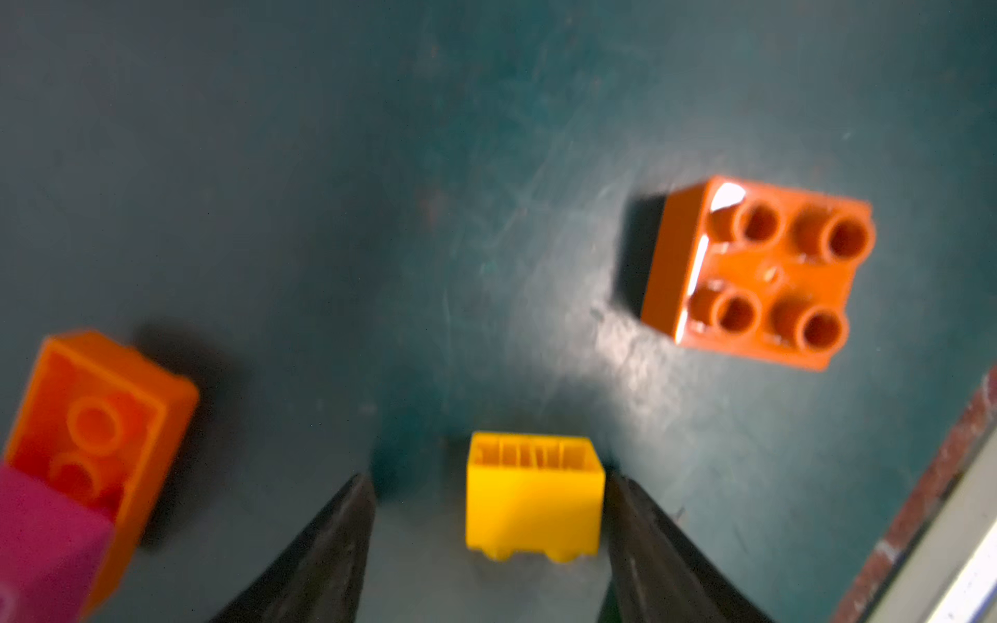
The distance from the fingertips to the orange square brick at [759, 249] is 3.3 inches.
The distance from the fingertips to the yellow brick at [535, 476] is 0.9 inches.
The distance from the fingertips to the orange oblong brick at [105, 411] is 3.8 inches.
